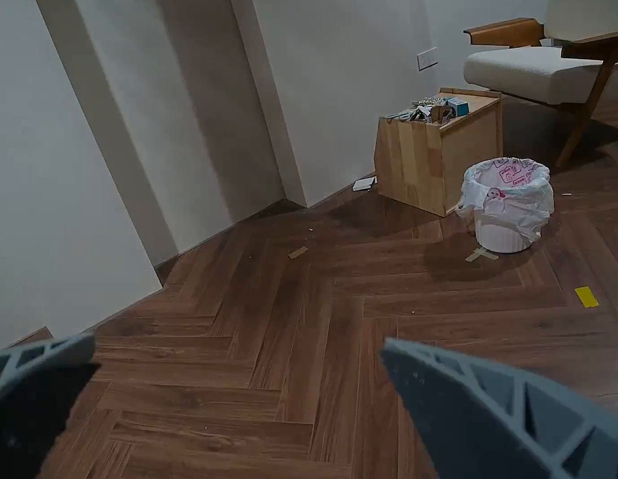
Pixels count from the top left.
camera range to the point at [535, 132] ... 232.9 cm
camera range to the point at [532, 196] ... 141.7 cm
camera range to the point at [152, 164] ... 181.8 cm
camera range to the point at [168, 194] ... 190.9 cm
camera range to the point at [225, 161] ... 202.7 cm
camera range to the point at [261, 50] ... 180.1 cm
